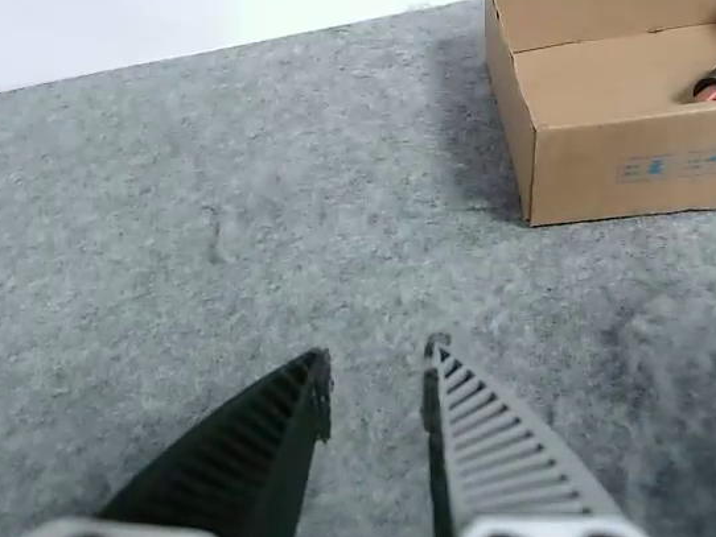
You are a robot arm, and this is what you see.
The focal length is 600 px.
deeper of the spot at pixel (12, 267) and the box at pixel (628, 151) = spot at pixel (12, 267)
